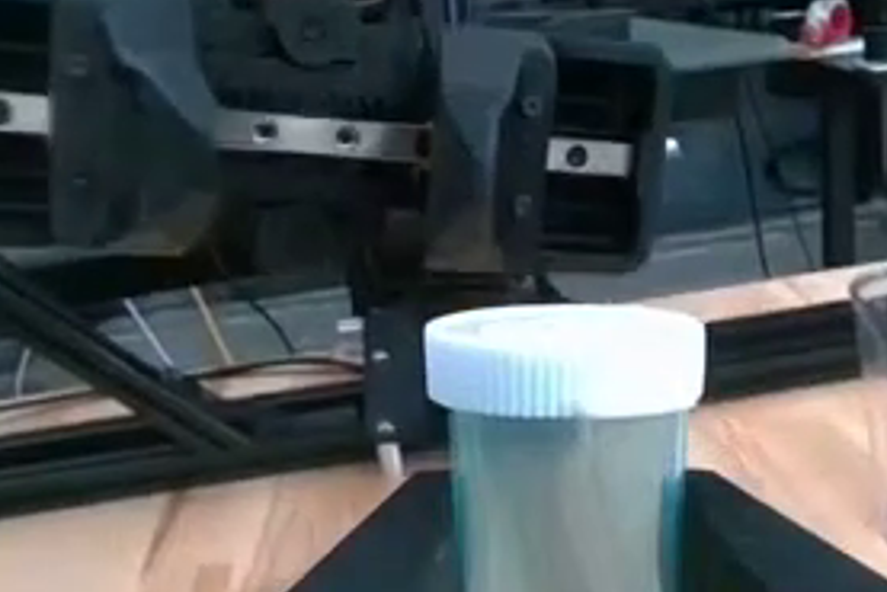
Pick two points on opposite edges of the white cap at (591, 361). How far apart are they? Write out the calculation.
Actual size ≈ 2.6 cm
Edges: (427, 361), (702, 361)
Size in the image = 702 − 427 = 275 px
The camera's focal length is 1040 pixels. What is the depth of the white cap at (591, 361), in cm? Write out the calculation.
Distance = focal length × actual size ÷ size in the image = 1040 × 2.6 ÷ 275 = 9.8 cm
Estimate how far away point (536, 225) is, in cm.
24.0
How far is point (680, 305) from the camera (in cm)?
71.4
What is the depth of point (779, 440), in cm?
52.3
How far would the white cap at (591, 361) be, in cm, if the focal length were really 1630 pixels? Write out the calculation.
Distance = focal length × actual size ÷ size in the image = 1630 × 2.6 ÷ 275 = 15.4 cm
